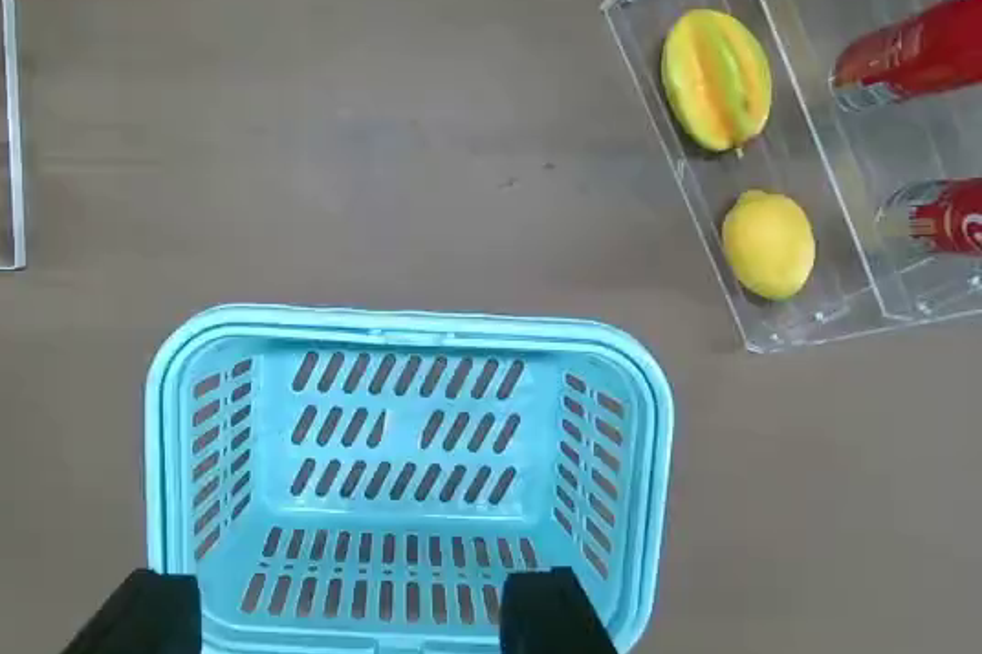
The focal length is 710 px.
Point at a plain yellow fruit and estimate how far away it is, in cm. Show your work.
Position in the image: (766, 242)
Edge pixels: (768, 193), (768, 299)
Size in the image = 299 - 193 = 106 px
Physical size ≈ 8.2 cm
Distance from the camera = focal length × physical size / size in the image = 710 × 8.2 / 106 = 54.9 cm
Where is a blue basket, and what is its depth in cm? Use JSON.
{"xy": [403, 484], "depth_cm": 62.2}
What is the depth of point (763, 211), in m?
0.53
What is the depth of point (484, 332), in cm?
42.0
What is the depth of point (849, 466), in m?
0.62
